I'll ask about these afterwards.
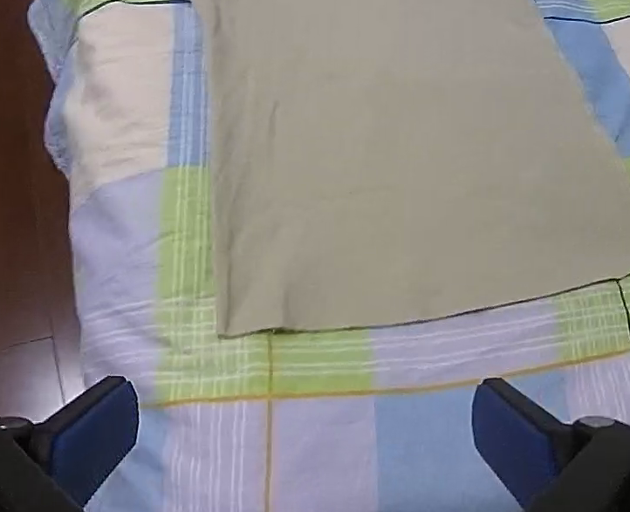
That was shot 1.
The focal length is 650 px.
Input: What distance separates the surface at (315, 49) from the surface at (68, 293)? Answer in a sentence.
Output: The surface at (315, 49) and the surface at (68, 293) sit about 62.0 centimetres from each other.
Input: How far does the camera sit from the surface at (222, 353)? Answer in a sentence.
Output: Measured from the camera, the surface at (222, 353) is 42.8 centimetres away.
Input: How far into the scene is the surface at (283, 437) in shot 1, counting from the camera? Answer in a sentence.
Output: By my estimate, the surface at (283, 437) in shot 1 is 40.9 centimetres from the camera.
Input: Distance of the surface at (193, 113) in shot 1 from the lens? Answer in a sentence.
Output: The range from the camera to the surface at (193, 113) in shot 1 is 48.2 centimetres.
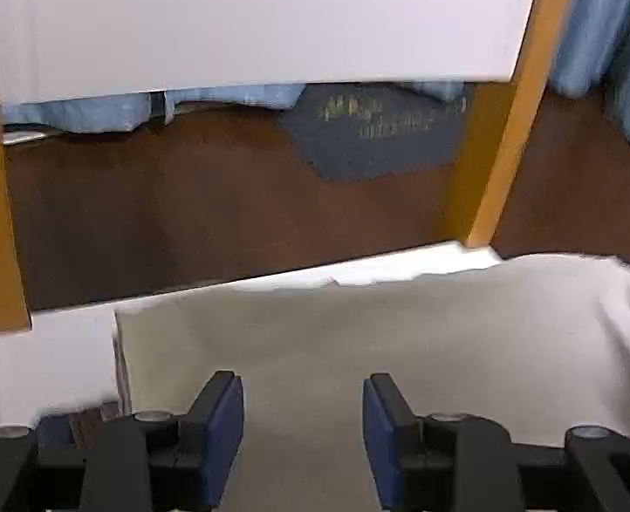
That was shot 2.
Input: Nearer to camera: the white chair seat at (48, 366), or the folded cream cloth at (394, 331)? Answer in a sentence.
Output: In the comparison between the white chair seat at (48, 366) and the folded cream cloth at (394, 331), the closer to the camera is the folded cream cloth.
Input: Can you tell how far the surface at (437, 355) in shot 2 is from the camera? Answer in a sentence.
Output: The camera sees the surface at (437, 355) in shot 2 at a depth of 20.8 centimetres.
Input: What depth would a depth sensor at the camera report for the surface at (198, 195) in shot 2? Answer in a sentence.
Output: Measured from the camera, the surface at (198, 195) in shot 2 is 106.1 centimetres away.
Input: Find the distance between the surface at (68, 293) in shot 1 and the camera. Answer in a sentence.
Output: The image puts the surface at (68, 293) in shot 1 at a depth of 95.9 centimetres.
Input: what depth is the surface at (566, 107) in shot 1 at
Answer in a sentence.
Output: The z-distance from the camera to the surface at (566, 107) in shot 1 is 54.9 centimetres.
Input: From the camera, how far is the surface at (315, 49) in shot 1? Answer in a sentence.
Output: The camera sees the surface at (315, 49) in shot 1 at a depth of 53.2 centimetres.
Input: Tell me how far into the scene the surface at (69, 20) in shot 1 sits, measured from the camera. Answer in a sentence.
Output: By my estimate, the surface at (69, 20) in shot 1 is 56.5 centimetres from the camera.
